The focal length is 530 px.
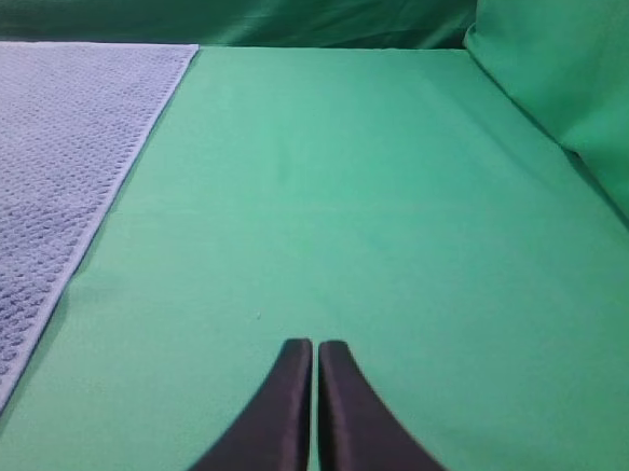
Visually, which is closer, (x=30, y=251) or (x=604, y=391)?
(x=604, y=391)

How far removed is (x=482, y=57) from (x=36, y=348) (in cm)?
53.5

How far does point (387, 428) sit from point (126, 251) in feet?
0.98

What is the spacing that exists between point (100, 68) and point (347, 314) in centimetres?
44.8

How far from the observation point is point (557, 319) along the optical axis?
1.014 ft

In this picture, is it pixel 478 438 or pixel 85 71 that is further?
pixel 85 71

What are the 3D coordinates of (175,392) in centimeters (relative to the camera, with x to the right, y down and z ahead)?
(-6.9, 7.8, 26.8)

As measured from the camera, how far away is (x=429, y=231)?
37.2cm

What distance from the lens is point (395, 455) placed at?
0.249 feet

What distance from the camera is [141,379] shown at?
10.75 inches

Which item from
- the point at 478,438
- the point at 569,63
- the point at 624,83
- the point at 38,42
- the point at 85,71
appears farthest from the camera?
the point at 38,42

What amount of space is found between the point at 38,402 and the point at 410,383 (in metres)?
0.18

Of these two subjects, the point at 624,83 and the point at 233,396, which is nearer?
the point at 233,396

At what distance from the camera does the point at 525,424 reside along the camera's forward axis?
0.26 meters

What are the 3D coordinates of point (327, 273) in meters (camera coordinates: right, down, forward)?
(0.008, 0.024, 0.337)

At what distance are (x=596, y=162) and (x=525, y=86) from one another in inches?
5.40

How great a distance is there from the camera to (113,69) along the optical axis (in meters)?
0.59

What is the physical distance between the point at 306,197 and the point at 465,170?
0.441 feet

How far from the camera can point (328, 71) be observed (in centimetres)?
59.7

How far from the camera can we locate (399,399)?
26.6cm

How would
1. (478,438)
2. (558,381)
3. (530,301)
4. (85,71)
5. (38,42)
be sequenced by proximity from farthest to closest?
(38,42) → (85,71) → (530,301) → (558,381) → (478,438)

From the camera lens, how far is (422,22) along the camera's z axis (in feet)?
2.21

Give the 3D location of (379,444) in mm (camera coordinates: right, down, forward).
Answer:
(9, 30, 79)
